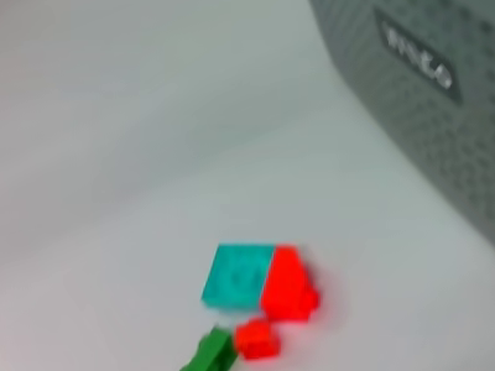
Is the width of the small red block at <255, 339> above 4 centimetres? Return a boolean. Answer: false
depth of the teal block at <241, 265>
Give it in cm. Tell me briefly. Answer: The range from the camera to the teal block at <241, 265> is 34.8 centimetres.
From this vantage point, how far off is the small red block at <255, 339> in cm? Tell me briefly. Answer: The small red block at <255, 339> appears at a camera distance of 31.5 centimetres.
